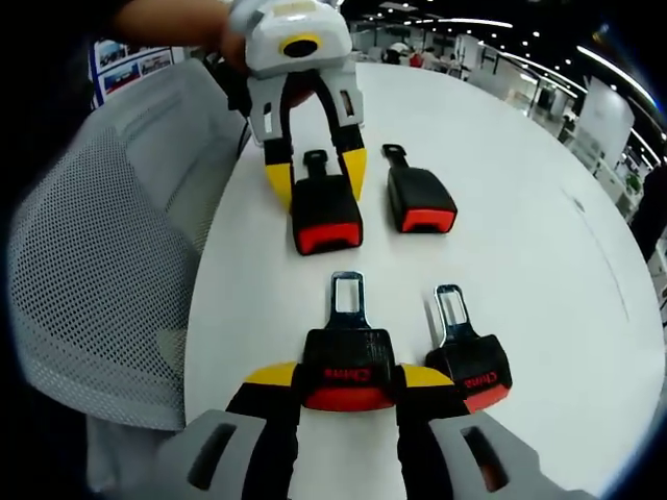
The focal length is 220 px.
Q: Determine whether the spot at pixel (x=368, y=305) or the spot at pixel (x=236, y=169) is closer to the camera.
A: The spot at pixel (x=368, y=305) sits closer.
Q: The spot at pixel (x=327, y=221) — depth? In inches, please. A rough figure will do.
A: Estimated at 6 inches.
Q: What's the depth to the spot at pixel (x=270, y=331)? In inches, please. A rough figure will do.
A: The spot at pixel (x=270, y=331) sits about 6 inches away.
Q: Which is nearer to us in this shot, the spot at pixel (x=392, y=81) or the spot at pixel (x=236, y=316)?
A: Going with the spot at pixel (x=236, y=316).
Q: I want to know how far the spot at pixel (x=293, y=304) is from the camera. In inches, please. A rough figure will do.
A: About 6 inches from the camera.
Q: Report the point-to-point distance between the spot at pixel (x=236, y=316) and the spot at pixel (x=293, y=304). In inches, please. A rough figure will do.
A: Close to 2 inches.
